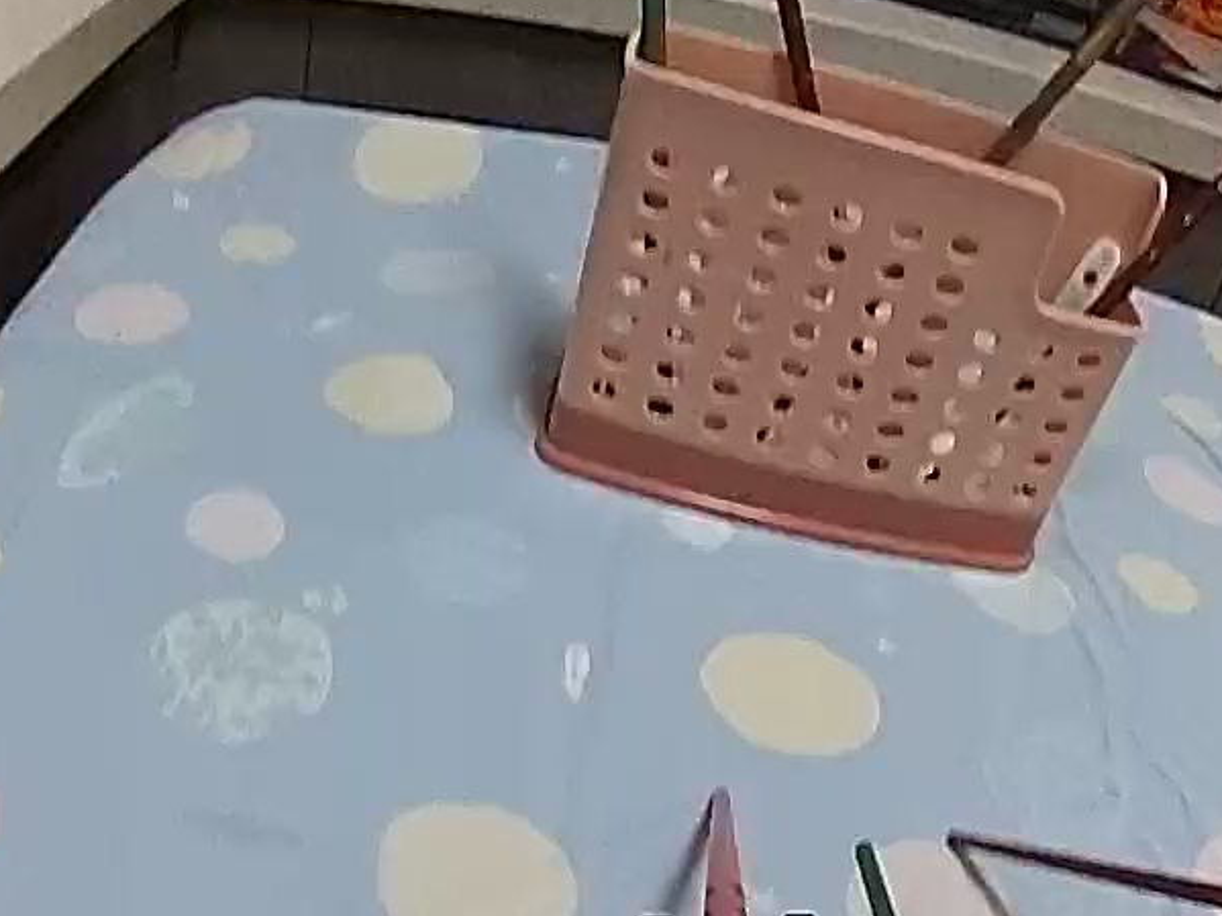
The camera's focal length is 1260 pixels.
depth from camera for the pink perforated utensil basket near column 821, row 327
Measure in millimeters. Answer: Around 387 millimeters
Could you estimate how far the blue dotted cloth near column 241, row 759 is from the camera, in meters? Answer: Around 0.302 meters
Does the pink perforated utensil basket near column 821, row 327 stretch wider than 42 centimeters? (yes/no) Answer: No
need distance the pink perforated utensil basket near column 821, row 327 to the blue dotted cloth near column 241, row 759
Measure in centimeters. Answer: Around 21.7 centimeters
